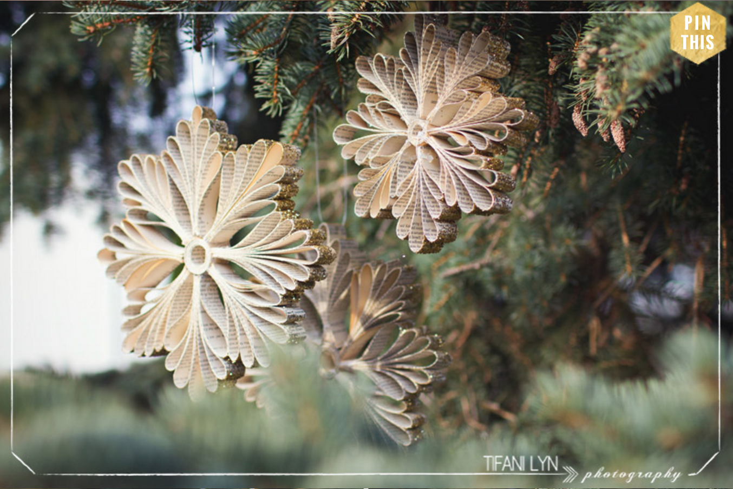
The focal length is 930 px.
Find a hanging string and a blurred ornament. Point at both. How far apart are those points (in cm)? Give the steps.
Hanging string: pixel (316, 157), depth ≈ 47.3 cm
Blurred ornament: pixel (368, 338), depth ≈ 47.9 cm
Gap in the image plane ≈ 9.6 cm
Depth gap = 47.9 - 47.3 = 0.6 cm
Straight-line distance = √(gap in the image plane² + depth gap²) = √(9.6² + 0.6²) = 9.6 cm
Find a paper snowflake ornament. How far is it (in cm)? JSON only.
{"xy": [211, 253], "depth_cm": 43.8}
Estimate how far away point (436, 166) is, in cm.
41.4
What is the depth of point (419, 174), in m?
0.413
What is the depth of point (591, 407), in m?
0.340
